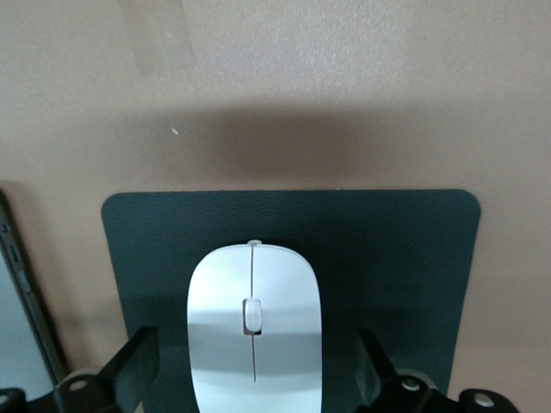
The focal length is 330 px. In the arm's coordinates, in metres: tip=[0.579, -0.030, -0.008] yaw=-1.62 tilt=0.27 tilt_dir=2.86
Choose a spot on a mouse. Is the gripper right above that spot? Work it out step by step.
Mouse: at (255, 305)
Going straight down, the gripper lands at: (257, 336)
Error right in the picture ≈ 0.002 m
Error up in the picture ≈ 0.028 m
Picture right, in the arm's axes = (cos(yaw), sin(yaw)) = (cos(-1.62), sin(-1.62)) = (-0.049, -0.999)
Picture up, in the arm's axes = (-sin(yaw), cos(yaw)) = (0.999, -0.049)
Move = error right · picture right + error up · picture up = 0.002 · (-0.049, -0.999) + 0.028 · (0.999, -0.049) = (0.028, -0.003) m
Target = tip + move = (0.579, -0.030) + (0.028, -0.003) = (0.607, -0.033) m
Length of the move = √(0.028² + (-0.003)²) = 0.028 m
Lined up (within 0.02 m)? 0.028 ≥ 0.02, so no
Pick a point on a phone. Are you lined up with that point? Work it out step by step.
Phone: at (33, 360)
Going straight down, the gripper lands at: (257, 336)
Error right in the picture ≈ -0.111 m
Error up in the picture ≈ -0.009 m
Picture right, in the arm's axes = (cos(yaw), sin(yaw)) = (cos(-1.62), sin(-1.62)) = (-0.049, -0.999)
Picture up, in the arm's axes = (-sin(yaw), cos(yaw)) = (0.999, -0.049)
Move = error right · picture right + error up · picture up = -0.111 · (-0.049, -0.999) + (-0.009) · (0.999, -0.049) = (-0.004, 0.111) m
Target = tip + move = (0.579, -0.030) + (-0.004, 0.111) = (0.575, 0.081) m
Length of the move = √((-0.004)² + 0.111²) = 0.111 m
Lined up (within 0.02 m)? 0.111 ≥ 0.02, so no
